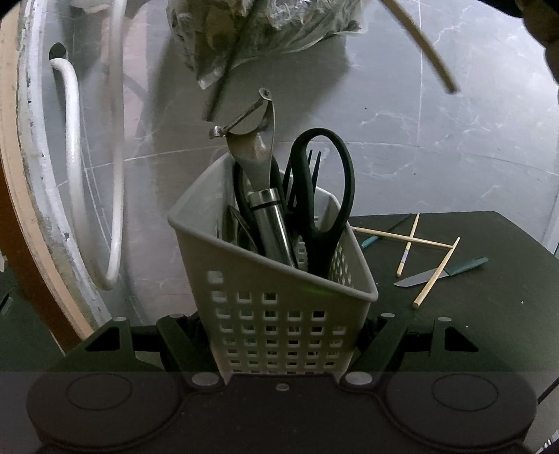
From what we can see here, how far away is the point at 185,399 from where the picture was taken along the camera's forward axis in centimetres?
4.9

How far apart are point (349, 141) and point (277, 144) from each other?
12.3 centimetres

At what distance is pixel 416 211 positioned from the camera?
19.58 inches

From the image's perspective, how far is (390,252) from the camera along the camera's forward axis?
375 millimetres

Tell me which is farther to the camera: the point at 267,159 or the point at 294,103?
the point at 294,103

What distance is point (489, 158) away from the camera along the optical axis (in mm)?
448

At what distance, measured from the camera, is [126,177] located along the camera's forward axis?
39.1cm

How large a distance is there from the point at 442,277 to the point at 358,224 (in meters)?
0.183

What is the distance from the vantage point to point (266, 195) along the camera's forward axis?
15.0 centimetres

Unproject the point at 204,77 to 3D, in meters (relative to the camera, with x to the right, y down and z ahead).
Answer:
(-0.091, -0.191, 0.249)

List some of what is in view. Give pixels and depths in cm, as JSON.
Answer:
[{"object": "caddy", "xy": [280, 279], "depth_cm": 9.0}, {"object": "knife", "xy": [446, 272], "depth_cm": 32.6}, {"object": "scissors", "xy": [321, 196], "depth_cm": 18.5}]

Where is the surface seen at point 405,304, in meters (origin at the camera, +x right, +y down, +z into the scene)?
(0.147, 0.074, 0.282)

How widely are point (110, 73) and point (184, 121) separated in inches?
5.94

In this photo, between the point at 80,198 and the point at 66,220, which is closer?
the point at 80,198

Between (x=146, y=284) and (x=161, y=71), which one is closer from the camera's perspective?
(x=161, y=71)

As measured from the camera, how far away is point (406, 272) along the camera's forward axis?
1.096 ft

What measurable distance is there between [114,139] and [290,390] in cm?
40.1

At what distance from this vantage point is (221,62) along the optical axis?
0.232 metres
